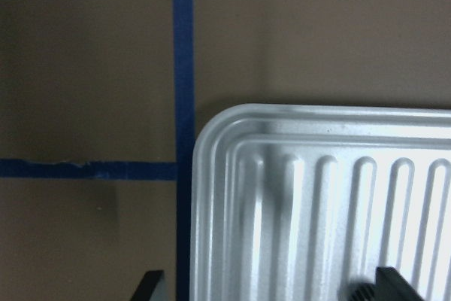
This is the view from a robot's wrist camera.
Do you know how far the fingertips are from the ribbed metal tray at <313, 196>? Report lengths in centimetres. 5.3cm
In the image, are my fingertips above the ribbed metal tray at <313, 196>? no
